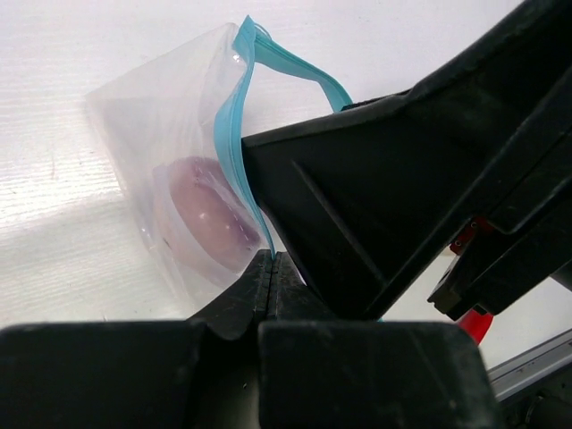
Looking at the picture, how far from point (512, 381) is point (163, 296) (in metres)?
0.415

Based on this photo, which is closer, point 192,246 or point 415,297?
point 192,246

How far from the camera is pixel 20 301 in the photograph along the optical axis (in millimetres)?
242

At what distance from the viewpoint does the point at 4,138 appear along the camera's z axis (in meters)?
0.234

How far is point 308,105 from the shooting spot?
309 mm

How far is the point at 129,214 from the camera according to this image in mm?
263

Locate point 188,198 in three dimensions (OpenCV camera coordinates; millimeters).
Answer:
(-76, -16, 263)

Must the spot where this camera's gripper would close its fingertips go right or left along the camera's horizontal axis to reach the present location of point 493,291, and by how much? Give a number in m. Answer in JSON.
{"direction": "right", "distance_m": 0.063}

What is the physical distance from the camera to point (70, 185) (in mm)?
249

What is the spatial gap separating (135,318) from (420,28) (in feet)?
1.229

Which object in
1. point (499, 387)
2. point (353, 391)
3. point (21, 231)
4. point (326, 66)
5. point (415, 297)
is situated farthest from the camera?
point (499, 387)

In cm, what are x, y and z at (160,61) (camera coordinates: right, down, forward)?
(-9.7, -12.0, 26.4)

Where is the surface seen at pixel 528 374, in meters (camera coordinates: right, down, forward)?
(0.294, 0.189, 0.424)

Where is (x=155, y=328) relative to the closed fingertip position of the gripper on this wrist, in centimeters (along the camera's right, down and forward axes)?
(-0.7, -0.5, -11.5)

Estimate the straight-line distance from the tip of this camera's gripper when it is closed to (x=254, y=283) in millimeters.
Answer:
46

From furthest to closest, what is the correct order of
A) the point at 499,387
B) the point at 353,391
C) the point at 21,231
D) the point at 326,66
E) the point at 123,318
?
the point at 499,387, the point at 326,66, the point at 123,318, the point at 21,231, the point at 353,391

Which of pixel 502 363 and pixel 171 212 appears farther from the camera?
pixel 502 363

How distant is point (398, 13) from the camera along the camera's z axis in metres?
0.336

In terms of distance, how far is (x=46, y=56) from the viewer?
0.239 metres

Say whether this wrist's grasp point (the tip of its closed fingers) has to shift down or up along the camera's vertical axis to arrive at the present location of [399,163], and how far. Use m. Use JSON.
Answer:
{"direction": "up", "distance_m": 0.030}

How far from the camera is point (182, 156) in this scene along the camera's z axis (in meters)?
0.269

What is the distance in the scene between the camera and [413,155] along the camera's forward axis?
8.3 centimetres

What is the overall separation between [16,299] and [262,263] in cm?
21.8

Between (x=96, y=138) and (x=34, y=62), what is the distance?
6.2 cm

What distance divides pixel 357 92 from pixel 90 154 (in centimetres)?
23.1

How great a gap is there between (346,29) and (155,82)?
0.178 meters
